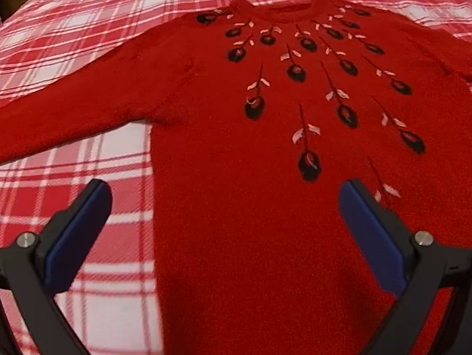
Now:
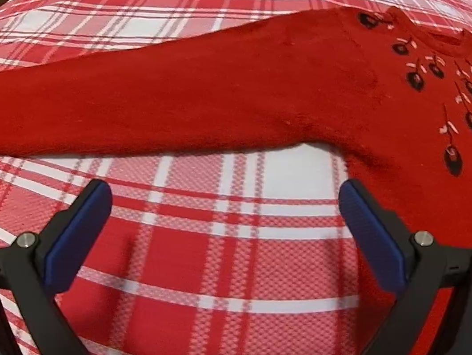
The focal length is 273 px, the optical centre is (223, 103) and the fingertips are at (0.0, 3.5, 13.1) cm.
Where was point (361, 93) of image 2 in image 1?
[175, 78]
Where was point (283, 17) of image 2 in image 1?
[134, 39]
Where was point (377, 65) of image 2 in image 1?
[200, 52]
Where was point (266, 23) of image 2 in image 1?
[121, 48]
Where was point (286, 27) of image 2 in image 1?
[136, 45]
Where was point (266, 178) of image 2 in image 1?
[103, 147]
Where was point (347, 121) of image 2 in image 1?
[157, 100]
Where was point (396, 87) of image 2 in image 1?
[212, 64]
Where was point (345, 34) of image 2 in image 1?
[181, 36]
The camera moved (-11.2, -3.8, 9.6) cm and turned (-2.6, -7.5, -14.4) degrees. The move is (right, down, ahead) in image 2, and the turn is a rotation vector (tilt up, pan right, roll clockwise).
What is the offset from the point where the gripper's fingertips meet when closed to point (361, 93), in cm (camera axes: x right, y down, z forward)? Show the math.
In image 1: (175, 78)
Lens distortion: too large to triangulate
Estimated depth ~ 19.5 cm
Right of the camera ~ 10.9 cm
Down from the camera ~ -0.8 cm
From the fingertips = (right, down, depth) - fingertips = (10.9, -0.8, 19.5) - (0.0, 3.5, 13.1) = (10.9, -4.3, 6.4) cm
Between the fingers? no
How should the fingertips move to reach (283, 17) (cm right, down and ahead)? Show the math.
In image 1: (134, 39)
Lens distortion: too large to triangulate
Estimated depth ~ 27.5 cm
Right of the camera ~ 6.4 cm
Down from the camera ~ -9.1 cm
From the fingertips = (right, down, depth) - fingertips = (6.4, -9.1, 27.5) - (0.0, 3.5, 13.1) = (6.4, -12.6, 14.4) cm
Between the fingers? no
